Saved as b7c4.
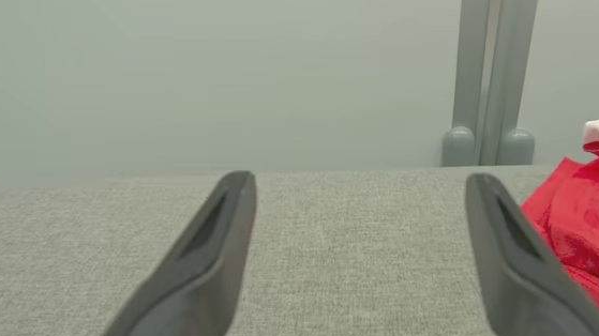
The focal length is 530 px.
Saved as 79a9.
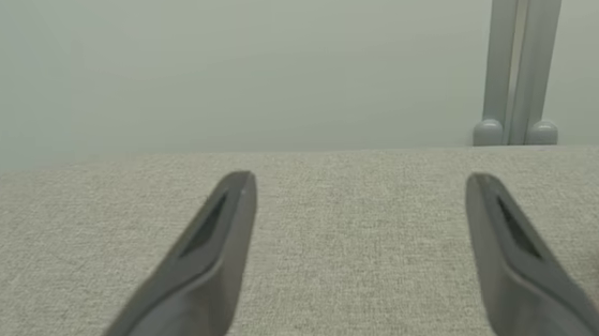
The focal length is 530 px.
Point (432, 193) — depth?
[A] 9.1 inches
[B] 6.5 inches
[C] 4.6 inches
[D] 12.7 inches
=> [D]
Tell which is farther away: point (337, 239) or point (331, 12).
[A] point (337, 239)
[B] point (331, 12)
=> [B]
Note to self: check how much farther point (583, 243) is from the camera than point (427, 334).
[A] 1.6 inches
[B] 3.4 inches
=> [A]
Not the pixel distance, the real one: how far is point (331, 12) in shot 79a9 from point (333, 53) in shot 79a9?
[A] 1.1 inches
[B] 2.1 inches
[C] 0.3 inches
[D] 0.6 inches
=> [B]
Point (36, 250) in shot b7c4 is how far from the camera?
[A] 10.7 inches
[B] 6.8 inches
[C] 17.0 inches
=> [A]
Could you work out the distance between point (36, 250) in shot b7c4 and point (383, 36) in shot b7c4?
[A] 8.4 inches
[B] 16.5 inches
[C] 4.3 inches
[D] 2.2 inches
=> [B]
